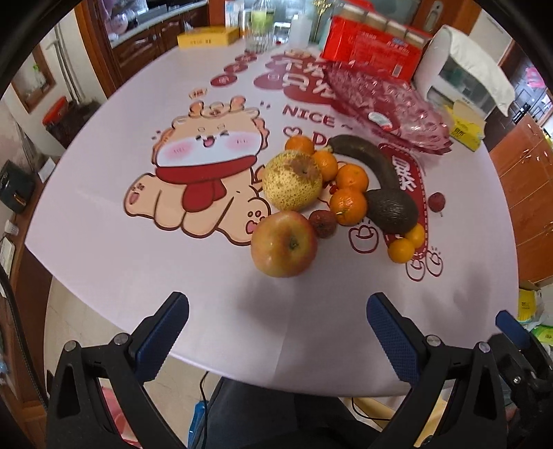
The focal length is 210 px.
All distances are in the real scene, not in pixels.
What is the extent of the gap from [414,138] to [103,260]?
559mm

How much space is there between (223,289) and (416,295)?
9.78 inches

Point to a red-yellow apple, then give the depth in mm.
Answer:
(284, 244), 187 mm

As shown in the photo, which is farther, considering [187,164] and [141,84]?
[141,84]

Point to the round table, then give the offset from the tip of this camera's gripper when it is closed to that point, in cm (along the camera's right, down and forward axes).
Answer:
[103,241], offset (-23.2, -2.5, 8.9)

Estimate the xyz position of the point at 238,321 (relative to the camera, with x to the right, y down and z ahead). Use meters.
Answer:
(-0.038, 0.092, 0.208)

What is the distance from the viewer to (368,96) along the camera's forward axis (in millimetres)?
362

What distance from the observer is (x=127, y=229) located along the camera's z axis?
22.9cm

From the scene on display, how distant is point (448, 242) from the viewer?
0.266m

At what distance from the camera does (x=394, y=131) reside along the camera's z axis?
339 mm

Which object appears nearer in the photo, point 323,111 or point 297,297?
point 297,297

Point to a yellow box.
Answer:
(207, 36)

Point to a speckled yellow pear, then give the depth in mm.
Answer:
(292, 180), 204 mm

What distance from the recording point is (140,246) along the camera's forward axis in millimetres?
224

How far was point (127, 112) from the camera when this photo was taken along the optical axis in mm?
307

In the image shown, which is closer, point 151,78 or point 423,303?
point 423,303

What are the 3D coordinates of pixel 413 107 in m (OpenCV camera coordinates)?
(0.307, -0.282, 0.333)

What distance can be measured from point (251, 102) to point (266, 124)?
0.070 metres

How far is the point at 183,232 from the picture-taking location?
235 millimetres

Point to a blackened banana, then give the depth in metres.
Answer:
(366,159), 0.281 metres

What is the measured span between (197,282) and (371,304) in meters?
0.180

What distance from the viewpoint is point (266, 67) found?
384 mm

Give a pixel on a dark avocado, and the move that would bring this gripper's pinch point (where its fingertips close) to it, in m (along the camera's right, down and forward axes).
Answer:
(391, 210), offset (0.138, -0.063, 0.093)
